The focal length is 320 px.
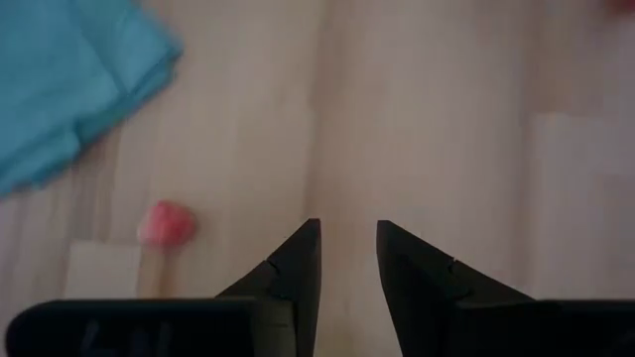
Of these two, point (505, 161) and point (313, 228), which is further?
point (505, 161)

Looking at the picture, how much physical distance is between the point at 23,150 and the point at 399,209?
0.218 meters

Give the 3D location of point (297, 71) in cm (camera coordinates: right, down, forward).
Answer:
(-1.4, -6.8, 19.8)

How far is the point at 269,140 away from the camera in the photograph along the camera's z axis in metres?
0.195

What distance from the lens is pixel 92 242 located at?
0.188m

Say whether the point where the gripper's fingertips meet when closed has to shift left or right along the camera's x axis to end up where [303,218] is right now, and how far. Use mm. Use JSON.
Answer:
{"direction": "left", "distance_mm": 20}

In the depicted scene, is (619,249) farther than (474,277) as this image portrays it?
Yes

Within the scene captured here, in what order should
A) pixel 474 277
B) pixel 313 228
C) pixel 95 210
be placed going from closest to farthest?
pixel 474 277 → pixel 313 228 → pixel 95 210

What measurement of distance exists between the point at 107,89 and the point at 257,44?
0.092 meters

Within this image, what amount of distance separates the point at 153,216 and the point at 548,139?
24.7 centimetres

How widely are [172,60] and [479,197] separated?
0.206 meters

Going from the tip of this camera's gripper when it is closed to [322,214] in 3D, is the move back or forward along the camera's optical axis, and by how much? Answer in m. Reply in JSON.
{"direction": "forward", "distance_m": 0.084}

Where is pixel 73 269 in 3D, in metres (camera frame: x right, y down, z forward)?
(-0.145, 0.052, 0.187)

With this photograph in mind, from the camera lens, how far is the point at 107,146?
0.192 m

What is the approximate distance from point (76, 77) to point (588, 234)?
32.2 cm

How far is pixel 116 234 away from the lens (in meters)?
0.189

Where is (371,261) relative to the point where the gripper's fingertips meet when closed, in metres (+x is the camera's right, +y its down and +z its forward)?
(0.021, 0.029, 0.083)

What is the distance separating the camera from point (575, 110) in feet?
0.662

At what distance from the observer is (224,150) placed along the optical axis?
0.636 feet

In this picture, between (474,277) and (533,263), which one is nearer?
(474,277)

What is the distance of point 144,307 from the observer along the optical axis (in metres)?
0.035

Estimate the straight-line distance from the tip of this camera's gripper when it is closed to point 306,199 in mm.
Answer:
86

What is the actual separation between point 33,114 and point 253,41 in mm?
132

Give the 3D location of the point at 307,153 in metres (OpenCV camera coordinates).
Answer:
(-0.008, -0.017, 0.195)

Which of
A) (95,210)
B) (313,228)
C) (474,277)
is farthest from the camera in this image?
(95,210)

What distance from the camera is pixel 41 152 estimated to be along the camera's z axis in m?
0.180

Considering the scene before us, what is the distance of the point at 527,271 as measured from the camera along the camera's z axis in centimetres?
19.4
